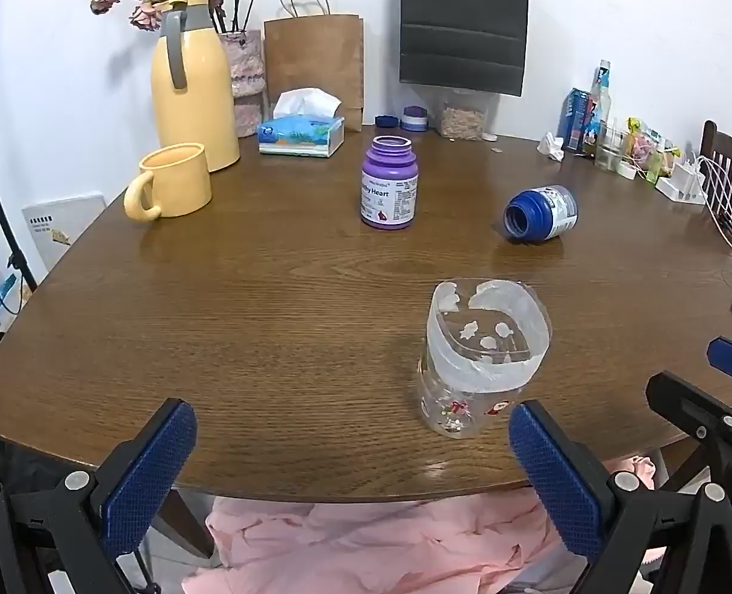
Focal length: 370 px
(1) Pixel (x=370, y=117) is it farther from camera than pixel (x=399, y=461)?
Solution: Yes.
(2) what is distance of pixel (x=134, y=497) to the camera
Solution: 0.063 m.
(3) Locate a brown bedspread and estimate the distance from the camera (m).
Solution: Not in this picture.
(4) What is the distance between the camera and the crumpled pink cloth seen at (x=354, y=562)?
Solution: 0.227 m.
